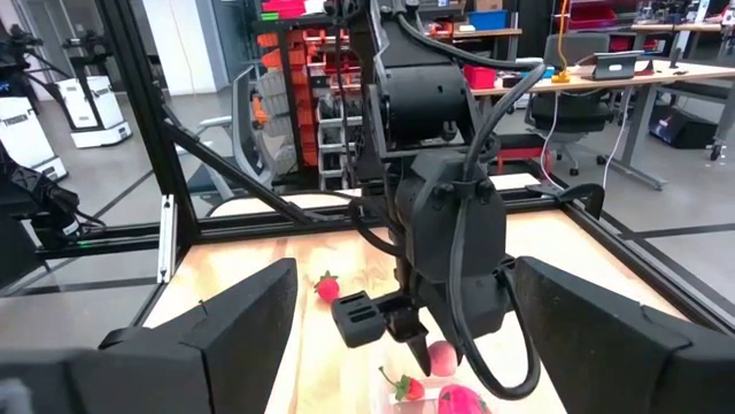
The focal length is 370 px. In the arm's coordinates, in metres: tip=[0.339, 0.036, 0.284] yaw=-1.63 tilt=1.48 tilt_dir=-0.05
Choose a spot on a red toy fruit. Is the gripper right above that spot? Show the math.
Red toy fruit: at (455, 397)
Spot straight below the gripper: below the picture
Gap right in the picture ≈ 0.048 m
Gap up in the picture ≈ 0.140 m
Picture right, in the arm's axes = (cos(yaw), sin(yaw)) = (cos(-1.63), sin(-1.63)) = (-0.059, -0.998)
Picture up, in the arm's axes = (-sin(yaw), cos(yaw)) = (0.998, -0.059)
Move = gap right × picture right + gap up × picture up = 0.048 × (-0.059, -0.998) + 0.140 × (0.998, -0.059) = (0.137, -0.056) m
Goal = tip + move = (0.339, 0.036) + (0.137, -0.056) = (0.476, -0.020) m
Distance to move = √(0.137² + (-0.056)²) = 0.148 m
Lined up (within 0.02 m)? 0.148 ≥ 0.02, so no
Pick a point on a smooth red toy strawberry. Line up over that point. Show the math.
Smooth red toy strawberry: at (409, 389)
Spot straight below the gripper: below the picture
Gap right in the picture ≈ 0.008 m
Gap up in the picture ≈ 0.182 m
Picture right, in the arm's axes = (cos(yaw), sin(yaw)) = (cos(-1.63), sin(-1.63)) = (-0.059, -0.998)
Picture up, in the arm's axes = (-sin(yaw), cos(yaw)) = (0.998, -0.059)
Move = gap right × picture right + gap up × picture up = 0.008 × (-0.059, -0.998) + 0.182 × (0.998, -0.059) = (0.181, -0.019) m
Goal = tip + move = (0.339, 0.036) + (0.181, -0.019) = (0.520, 0.017) m
Distance to move = √(0.181² + (-0.019)²) = 0.182 m
Lined up before the move (within 0.02 m)? 0.182 ≥ 0.02, so no
